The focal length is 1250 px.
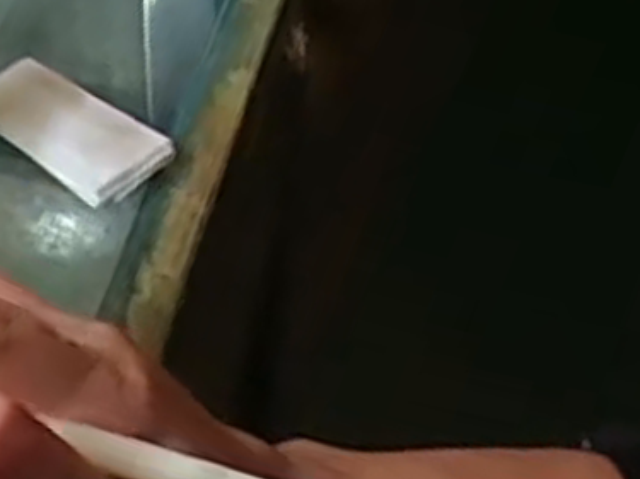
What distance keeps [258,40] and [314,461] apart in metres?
0.19

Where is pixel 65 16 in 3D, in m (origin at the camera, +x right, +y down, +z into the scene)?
(-0.129, -0.113, 0.634)

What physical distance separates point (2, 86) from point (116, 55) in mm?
247

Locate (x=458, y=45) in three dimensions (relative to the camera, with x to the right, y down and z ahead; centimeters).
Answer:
(13.5, -19.1, 125.9)

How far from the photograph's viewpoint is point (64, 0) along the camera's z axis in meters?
0.62

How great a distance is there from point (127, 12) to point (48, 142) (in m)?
0.22

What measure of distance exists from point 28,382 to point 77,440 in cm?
1.6

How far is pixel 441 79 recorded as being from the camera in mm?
1277

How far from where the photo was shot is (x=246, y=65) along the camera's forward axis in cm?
45.9

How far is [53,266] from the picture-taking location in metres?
0.67

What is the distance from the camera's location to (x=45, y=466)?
9.86 inches

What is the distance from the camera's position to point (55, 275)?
0.67 meters

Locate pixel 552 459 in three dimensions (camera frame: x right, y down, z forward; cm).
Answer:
(6.8, 6.5, 37.4)

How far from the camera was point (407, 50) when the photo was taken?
48.73 inches

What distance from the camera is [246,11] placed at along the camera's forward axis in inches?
19.13

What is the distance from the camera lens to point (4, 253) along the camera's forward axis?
66.1 cm

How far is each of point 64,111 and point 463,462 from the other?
7.05 inches
